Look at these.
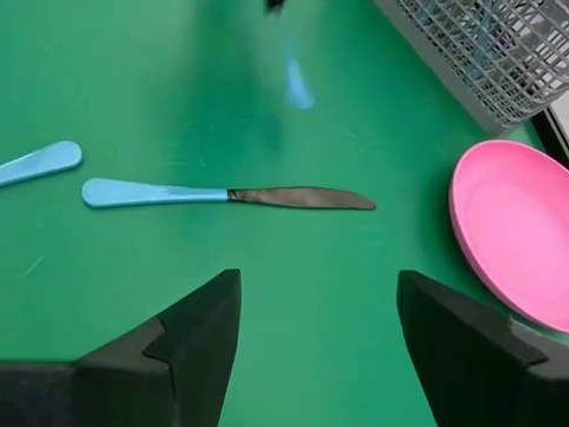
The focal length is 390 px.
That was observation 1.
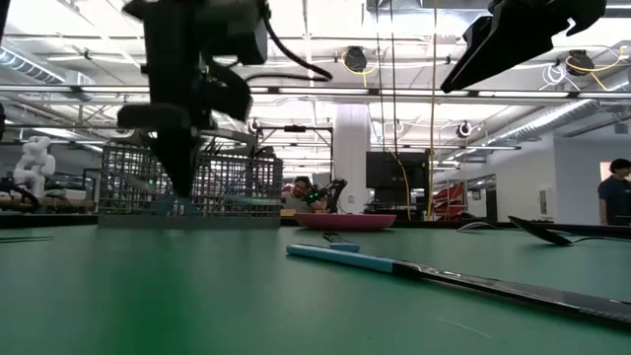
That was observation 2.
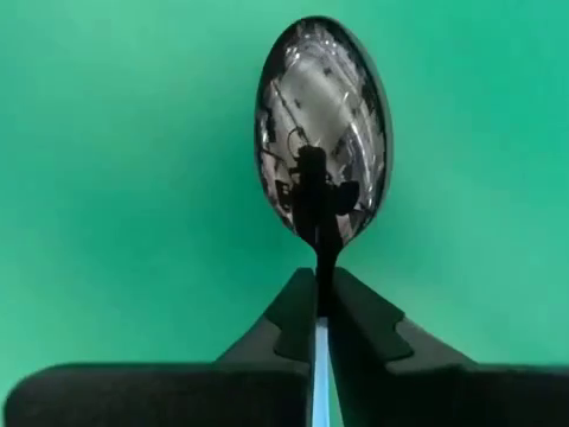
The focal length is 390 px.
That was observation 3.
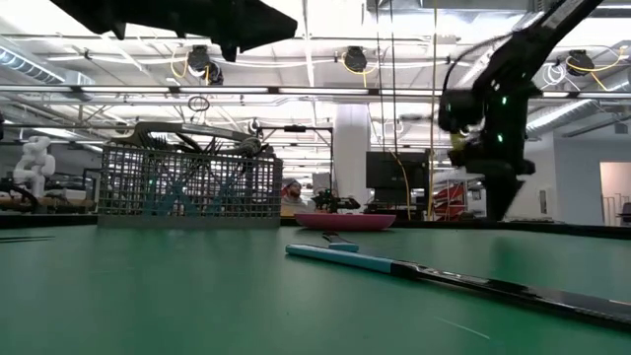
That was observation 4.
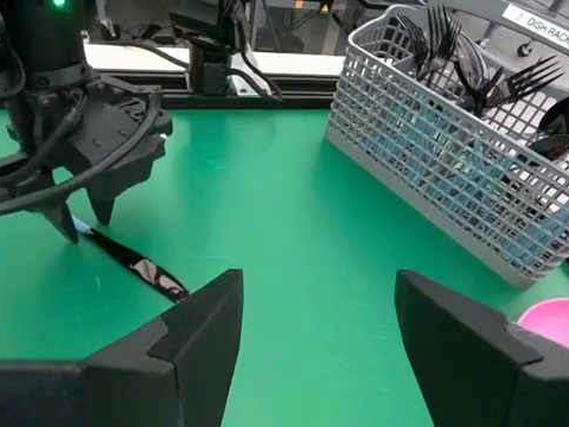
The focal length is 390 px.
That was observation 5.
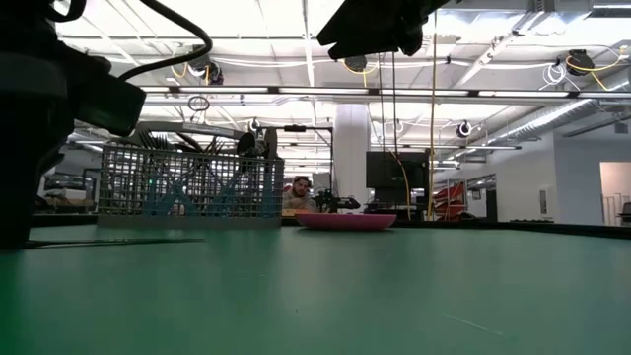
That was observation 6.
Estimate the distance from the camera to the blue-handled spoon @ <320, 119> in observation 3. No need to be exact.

4 inches.

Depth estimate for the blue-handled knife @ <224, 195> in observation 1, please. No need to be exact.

12 inches.

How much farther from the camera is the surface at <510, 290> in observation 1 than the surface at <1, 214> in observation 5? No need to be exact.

4 inches.

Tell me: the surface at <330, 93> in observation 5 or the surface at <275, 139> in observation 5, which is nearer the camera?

The surface at <275, 139> in observation 5.

